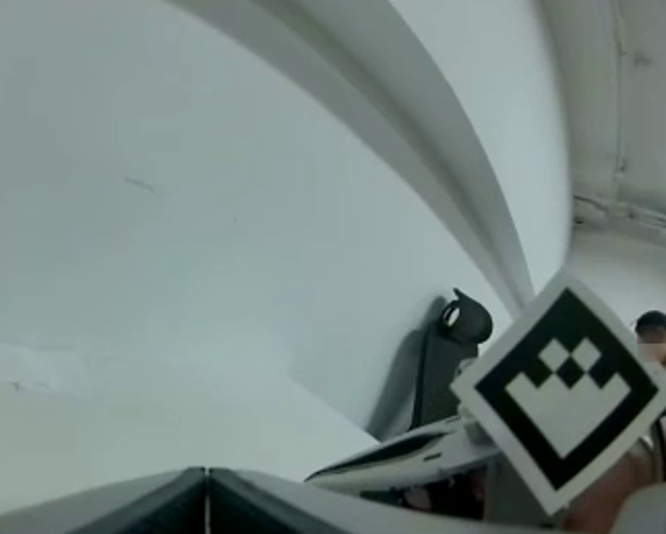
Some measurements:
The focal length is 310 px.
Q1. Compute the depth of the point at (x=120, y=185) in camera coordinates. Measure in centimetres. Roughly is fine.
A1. around 35 centimetres

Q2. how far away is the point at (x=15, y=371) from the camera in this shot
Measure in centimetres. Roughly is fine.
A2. around 22 centimetres

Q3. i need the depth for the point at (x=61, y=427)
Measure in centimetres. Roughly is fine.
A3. around 20 centimetres

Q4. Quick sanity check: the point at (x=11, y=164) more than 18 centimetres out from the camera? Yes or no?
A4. yes

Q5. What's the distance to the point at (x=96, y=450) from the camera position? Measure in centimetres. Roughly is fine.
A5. around 20 centimetres

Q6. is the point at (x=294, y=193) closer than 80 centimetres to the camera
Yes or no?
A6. yes

